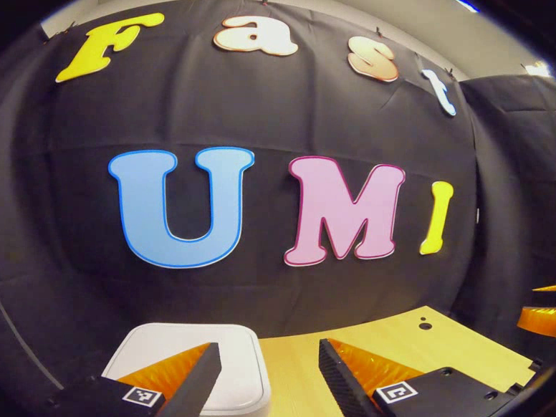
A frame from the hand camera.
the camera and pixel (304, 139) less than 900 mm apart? Yep.
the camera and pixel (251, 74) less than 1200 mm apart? Yep.
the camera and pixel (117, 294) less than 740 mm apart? Yep.
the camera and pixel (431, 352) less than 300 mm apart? Nope.
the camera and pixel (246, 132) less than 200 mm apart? Nope.
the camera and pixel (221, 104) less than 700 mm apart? Yep.
